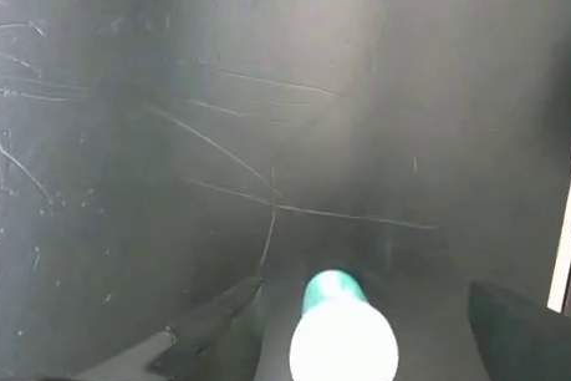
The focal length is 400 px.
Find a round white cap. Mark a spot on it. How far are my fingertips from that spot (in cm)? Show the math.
Where the fingertips would meet: pixel (370, 295), depth ≈ 11.0 cm
Round white cap: pixel (343, 356), depth ≈ 10.1 cm
Forward = object depth - fingertip depth = 10.1 - 11.0 = -0.9 cm
Right of the fingertips ≈ -0.7 cm
Down from the fingertips ≈ 1.4 cm
Total distance = sqrt(forward^2 + right^2 + down^2) = sqrt((-0.9)^2 + (-0.7)^2 + 1.4^2) = 1.8 cm
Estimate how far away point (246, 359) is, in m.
0.089
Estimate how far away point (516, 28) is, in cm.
15.8
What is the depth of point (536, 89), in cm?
16.1
